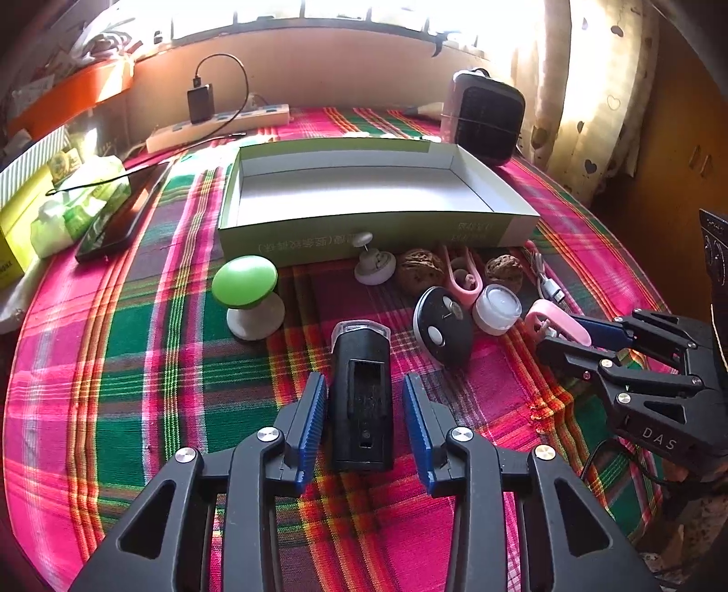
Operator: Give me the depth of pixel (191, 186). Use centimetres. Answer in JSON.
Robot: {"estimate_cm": 23.2}
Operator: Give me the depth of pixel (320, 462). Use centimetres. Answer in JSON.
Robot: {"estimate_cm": 10.7}
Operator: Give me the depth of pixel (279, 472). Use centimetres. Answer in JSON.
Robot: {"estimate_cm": 6.5}
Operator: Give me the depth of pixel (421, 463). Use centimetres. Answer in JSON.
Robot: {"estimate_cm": 7.7}
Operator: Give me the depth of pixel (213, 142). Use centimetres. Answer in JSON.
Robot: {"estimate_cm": 32.1}
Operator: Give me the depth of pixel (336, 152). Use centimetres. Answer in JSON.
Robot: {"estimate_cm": 25.0}
